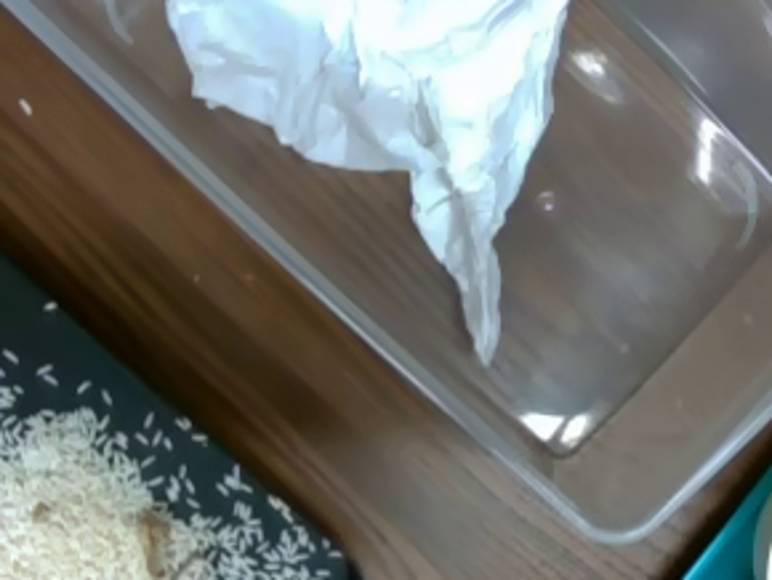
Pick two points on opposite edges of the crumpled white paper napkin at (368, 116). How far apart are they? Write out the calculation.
Real size ≈ 13.5 cm
Opposite edges: (194, 84), (537, 147)
Size in the image = √((537 - 194)² + (147 - 84)²) = 349 px
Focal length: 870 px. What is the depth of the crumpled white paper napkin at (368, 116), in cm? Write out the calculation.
Distance from the camera = focal length · real size / size in the image = 870 · 13.5 / 349 = 33.7 cm
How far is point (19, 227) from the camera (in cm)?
34.7
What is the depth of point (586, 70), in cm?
37.1
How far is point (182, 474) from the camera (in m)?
0.358
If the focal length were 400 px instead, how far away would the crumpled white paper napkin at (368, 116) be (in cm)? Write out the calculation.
Distance from the camera = focal length · real size / size in the image = 400 · 13.5 / 349 = 15.5 cm
